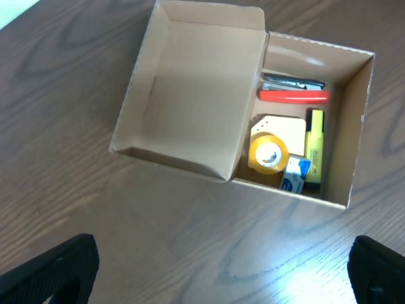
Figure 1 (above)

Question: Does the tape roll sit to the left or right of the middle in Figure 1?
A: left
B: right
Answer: B

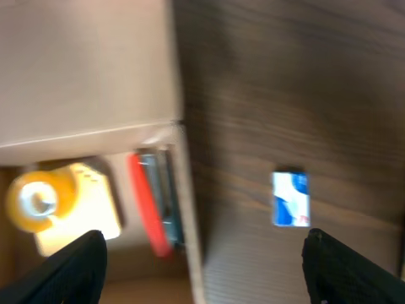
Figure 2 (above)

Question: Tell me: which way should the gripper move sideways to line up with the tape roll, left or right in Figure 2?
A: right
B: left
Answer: B

